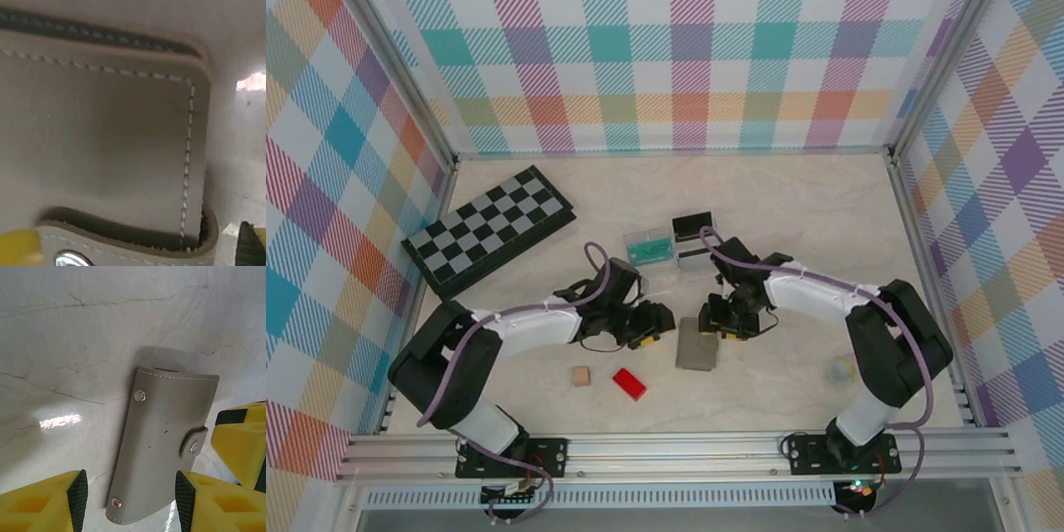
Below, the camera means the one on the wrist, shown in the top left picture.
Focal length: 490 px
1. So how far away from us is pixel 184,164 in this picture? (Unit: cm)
9.6 centimeters.
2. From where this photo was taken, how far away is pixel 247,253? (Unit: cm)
8.7 centimeters.
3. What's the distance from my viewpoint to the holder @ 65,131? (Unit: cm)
9.9 centimeters.
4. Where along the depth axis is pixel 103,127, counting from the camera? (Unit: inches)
3.8 inches.
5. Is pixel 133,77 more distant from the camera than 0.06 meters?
Yes.
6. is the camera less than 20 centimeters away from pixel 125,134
Yes.
